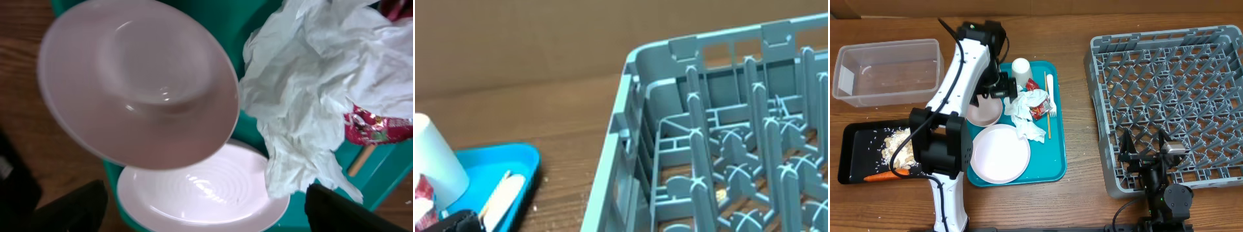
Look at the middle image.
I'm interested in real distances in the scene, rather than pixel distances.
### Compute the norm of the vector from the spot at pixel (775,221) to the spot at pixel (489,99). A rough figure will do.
19 inches.

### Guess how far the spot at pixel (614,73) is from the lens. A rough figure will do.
26 inches.

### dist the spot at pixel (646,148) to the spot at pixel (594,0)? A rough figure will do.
11 inches.

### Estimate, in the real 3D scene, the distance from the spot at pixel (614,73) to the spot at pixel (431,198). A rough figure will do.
12 inches.

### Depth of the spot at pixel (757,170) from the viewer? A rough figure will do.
14 inches.

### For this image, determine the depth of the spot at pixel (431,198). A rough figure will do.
16 inches.

